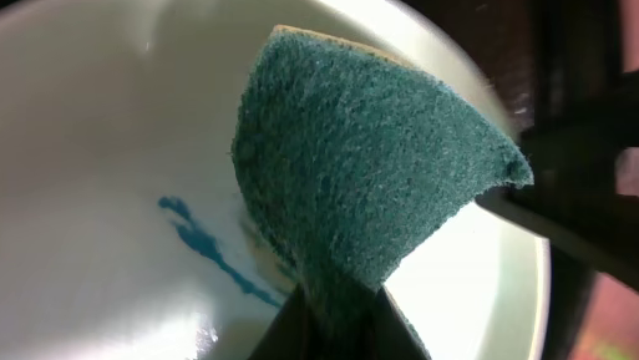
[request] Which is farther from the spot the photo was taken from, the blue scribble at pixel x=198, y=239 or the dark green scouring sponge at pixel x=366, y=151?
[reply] Out of the blue scribble at pixel x=198, y=239 and the dark green scouring sponge at pixel x=366, y=151, the one further from the camera is the blue scribble.
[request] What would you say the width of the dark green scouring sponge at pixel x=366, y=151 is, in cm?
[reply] The width of the dark green scouring sponge at pixel x=366, y=151 is 5.0cm.
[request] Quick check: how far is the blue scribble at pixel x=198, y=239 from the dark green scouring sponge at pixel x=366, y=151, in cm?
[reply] A straight line from the blue scribble at pixel x=198, y=239 to the dark green scouring sponge at pixel x=366, y=151 would be 5.8cm long.
